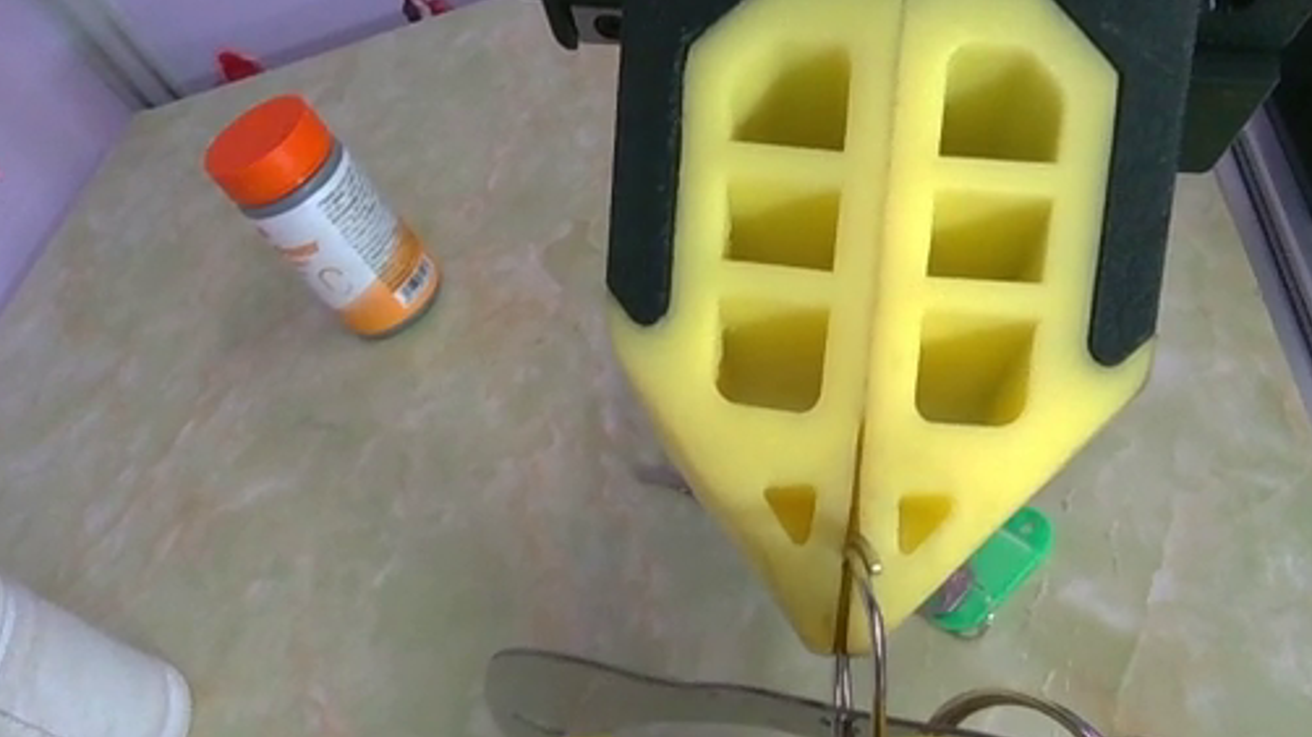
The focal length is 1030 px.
Question: If the image were flipped only top to bottom, which side of the orange-capped bottle near <275, 160> would the green-tagged key near <960, 610> be on, left or right?
Answer: Right

Question: When the orange-capped bottle near <275, 160> and the green-tagged key near <960, 610> are slid together sideways, which edge of the green-tagged key near <960, 610> makes contact, right or left?
Answer: Left

